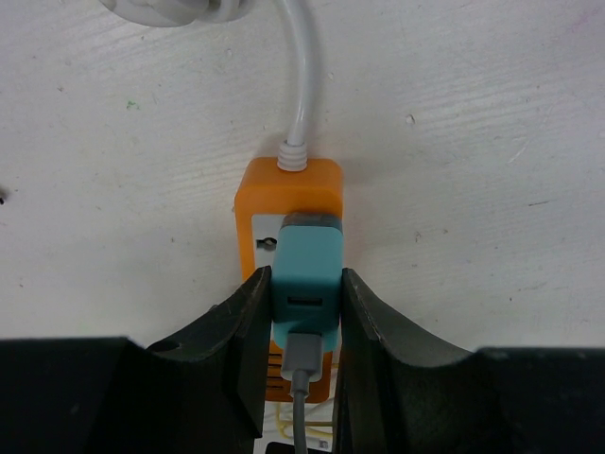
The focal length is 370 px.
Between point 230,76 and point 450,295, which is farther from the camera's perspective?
point 450,295

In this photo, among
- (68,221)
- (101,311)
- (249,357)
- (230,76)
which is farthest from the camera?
(101,311)

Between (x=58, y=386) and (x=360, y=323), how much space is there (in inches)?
2.71

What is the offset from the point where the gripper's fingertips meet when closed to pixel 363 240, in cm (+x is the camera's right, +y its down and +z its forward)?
(3.1, -1.4, 5.9)

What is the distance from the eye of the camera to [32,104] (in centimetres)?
17.6

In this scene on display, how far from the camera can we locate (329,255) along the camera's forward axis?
14.0cm

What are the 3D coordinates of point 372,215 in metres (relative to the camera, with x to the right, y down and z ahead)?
(0.034, -0.010, 0.199)

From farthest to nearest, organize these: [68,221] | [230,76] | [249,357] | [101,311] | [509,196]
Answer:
[101,311] > [68,221] > [509,196] > [230,76] > [249,357]

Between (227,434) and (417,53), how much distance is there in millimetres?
154

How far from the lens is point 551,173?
0.181 metres

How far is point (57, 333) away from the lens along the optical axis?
0.878 ft

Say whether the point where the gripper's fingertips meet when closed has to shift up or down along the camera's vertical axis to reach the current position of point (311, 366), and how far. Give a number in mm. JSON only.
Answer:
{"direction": "down", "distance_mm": 28}

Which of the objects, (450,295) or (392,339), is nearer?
(392,339)

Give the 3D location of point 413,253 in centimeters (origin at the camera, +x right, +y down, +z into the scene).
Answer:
(5.9, 1.2, 21.1)

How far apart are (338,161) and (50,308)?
0.224 m

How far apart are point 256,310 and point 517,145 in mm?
148

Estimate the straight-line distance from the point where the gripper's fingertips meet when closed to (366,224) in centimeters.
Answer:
6.6

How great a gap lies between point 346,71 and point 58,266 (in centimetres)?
21.0

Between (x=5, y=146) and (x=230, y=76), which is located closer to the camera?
(x=230, y=76)

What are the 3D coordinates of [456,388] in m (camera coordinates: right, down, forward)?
(0.014, 0.015, 0.036)

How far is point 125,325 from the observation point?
25.9 cm

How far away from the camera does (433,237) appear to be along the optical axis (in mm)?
205

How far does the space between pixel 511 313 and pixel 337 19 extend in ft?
0.648

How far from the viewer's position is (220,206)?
0.661ft

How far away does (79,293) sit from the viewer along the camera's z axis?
24.4 centimetres

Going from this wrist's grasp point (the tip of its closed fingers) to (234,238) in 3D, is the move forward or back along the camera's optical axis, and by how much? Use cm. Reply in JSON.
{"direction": "forward", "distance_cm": 6.3}

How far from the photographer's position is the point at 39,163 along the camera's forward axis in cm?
19.3
